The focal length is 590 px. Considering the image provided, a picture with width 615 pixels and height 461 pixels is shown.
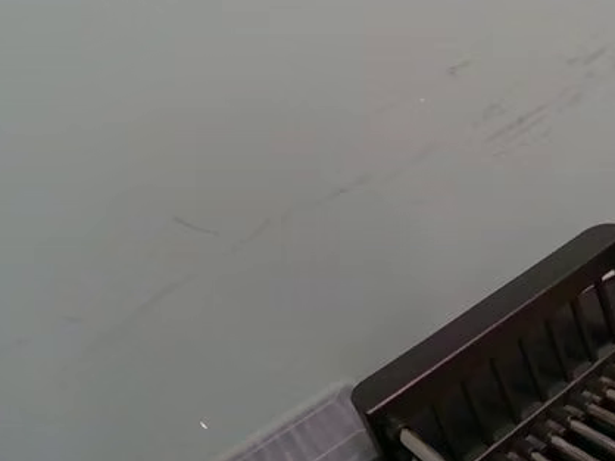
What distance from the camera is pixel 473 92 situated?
16.85 inches

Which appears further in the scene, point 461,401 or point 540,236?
point 540,236

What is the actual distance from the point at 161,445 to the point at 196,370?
6.1 cm

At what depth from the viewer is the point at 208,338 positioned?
41.7 cm

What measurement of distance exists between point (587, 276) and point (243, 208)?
240 mm

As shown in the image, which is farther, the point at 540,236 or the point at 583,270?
the point at 540,236

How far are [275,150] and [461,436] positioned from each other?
227mm

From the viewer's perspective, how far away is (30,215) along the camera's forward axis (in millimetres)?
370

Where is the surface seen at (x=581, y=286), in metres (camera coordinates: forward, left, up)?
(0.388, -0.189, -0.039)

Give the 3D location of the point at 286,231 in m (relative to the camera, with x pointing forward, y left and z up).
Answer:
(0.411, 0.014, -0.001)

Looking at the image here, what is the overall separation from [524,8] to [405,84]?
4.68 inches

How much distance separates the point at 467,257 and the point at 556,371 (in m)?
0.110

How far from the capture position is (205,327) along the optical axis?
1.360 feet

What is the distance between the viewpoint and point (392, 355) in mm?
460

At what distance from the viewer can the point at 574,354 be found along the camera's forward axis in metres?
0.402

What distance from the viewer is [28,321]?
387 mm

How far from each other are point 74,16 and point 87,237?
0.133m

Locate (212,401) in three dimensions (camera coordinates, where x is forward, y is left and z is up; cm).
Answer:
(43.1, 6.6, -12.1)

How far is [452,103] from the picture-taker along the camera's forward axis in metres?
0.425

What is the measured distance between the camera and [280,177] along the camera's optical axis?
40.0 centimetres
